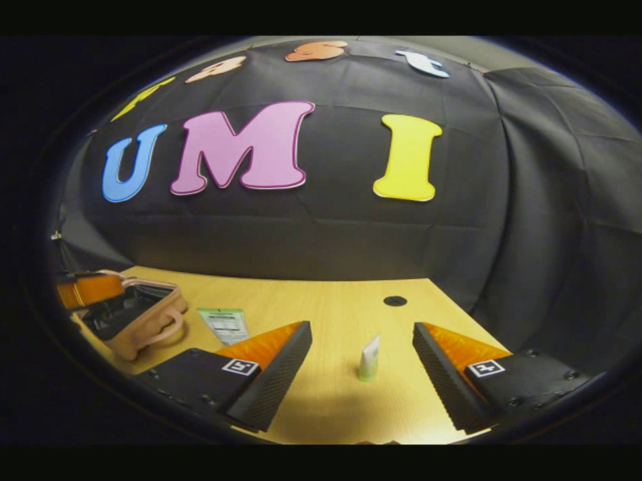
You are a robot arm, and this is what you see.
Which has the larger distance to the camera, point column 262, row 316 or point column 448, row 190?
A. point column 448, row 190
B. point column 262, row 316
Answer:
A. point column 448, row 190
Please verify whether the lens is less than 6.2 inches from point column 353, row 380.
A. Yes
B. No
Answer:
B. No
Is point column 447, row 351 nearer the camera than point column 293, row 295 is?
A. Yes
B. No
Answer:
A. Yes
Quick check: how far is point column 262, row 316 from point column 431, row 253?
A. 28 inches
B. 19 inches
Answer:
B. 19 inches
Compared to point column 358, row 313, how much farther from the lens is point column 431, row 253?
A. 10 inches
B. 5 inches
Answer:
B. 5 inches
